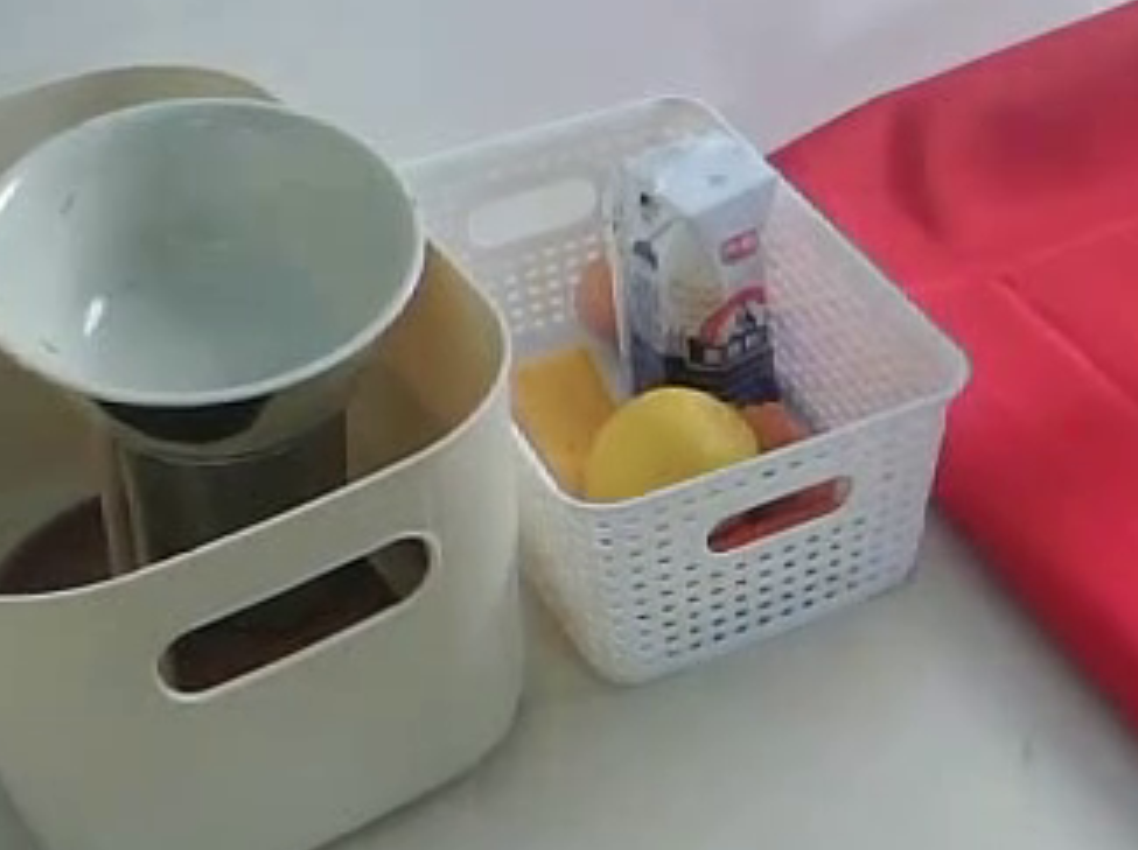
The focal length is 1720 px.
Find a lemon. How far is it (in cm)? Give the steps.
Pixel: (667, 438)
Opposite edges: (587, 464), (736, 413)
Span in pixels = √((736 - 587)² + (464 - 413)²) = 157 px
Real span ≈ 5.4 cm
Distance from the camera = focal length × real span / span in pixels = 1720 × 5.4 / 157 = 59.2 cm
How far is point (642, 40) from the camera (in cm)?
73.8
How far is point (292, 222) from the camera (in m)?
0.540
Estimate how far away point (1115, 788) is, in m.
0.546
